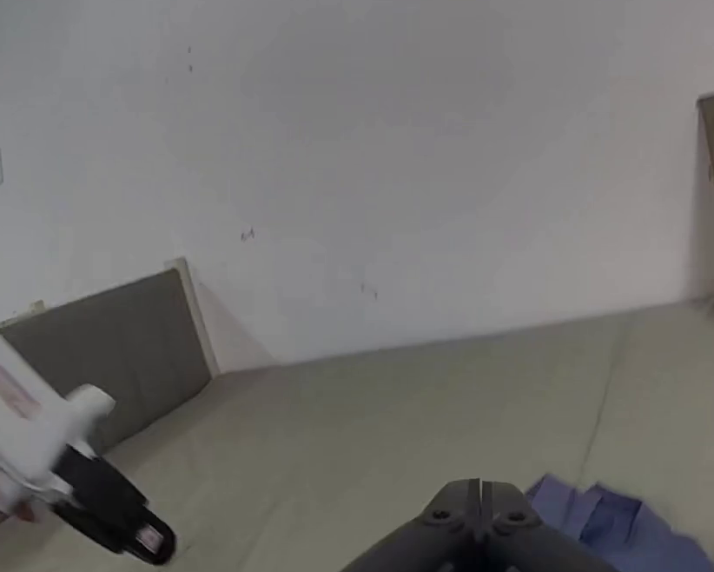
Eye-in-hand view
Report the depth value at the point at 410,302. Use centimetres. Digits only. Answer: 131.0
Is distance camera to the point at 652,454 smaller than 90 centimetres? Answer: yes
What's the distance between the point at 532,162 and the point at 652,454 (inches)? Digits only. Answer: 31.2
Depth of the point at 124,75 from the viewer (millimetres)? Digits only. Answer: 1509
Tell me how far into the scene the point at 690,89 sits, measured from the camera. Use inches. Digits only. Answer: 36.4
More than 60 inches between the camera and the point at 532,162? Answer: no
